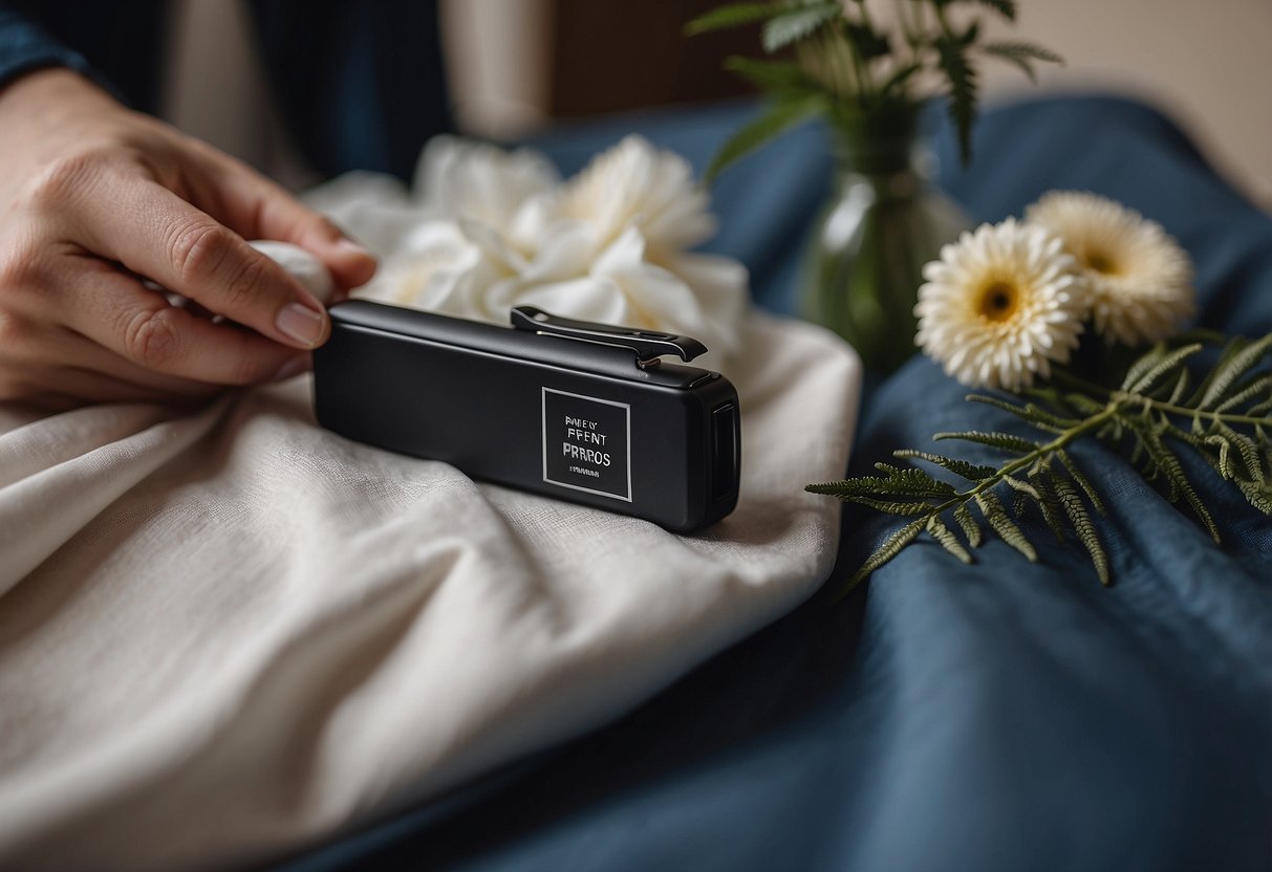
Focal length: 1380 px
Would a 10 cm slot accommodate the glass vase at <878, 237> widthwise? yes
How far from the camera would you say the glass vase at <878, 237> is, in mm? About 609 mm from the camera.
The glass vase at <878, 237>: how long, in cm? It comes to about 11.5 cm.
